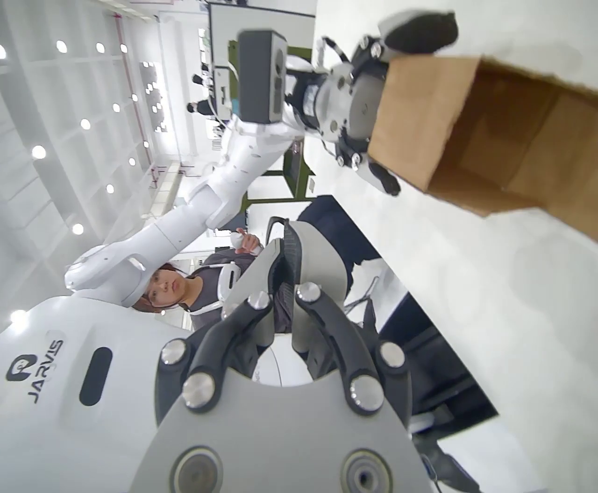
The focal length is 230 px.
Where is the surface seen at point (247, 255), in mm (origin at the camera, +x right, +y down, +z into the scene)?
(-170, 78, 920)

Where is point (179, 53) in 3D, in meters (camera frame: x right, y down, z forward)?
(-2.699, -4.547, 5.287)

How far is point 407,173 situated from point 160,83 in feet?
25.613

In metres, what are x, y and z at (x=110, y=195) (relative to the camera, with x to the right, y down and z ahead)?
(-4.239, -0.974, 5.194)

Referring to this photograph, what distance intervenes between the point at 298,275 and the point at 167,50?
296.77 inches

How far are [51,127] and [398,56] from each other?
5.983 meters

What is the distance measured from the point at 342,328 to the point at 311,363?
0.031 meters

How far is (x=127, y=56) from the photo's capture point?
5485 millimetres

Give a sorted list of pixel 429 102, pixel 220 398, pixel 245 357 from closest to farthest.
pixel 220 398 < pixel 245 357 < pixel 429 102

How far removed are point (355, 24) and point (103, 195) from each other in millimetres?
6364

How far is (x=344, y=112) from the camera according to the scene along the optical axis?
0.702 ft

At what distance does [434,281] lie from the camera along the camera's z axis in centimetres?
24.8

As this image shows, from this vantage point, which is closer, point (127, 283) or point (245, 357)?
point (245, 357)

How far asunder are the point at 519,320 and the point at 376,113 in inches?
8.67

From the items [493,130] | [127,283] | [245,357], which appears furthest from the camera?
[127,283]

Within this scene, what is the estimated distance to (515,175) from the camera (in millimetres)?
155

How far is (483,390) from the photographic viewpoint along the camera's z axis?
0.195 meters

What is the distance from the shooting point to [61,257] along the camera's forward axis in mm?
3847

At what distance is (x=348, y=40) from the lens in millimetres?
345

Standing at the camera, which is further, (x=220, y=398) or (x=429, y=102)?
(x=429, y=102)

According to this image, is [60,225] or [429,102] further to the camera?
[60,225]

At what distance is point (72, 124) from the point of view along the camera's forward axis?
4188 millimetres

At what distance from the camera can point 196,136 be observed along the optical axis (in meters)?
6.234
